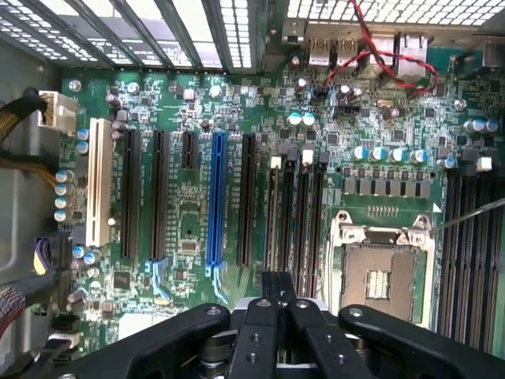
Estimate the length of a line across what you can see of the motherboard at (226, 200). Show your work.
True size ~ 27.3 cm
Edge pixels: (56, 212), (447, 185)
Size in the image = sqrt((447 - 56)**2 + (212 - 185)**2) = 392 px
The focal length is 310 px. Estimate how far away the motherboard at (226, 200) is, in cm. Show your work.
Depth = focal length * true size / size in the image = 310 * 27.3 / 392 = 21.6 cm
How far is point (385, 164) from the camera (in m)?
0.22
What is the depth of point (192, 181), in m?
0.22
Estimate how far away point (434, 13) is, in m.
0.17
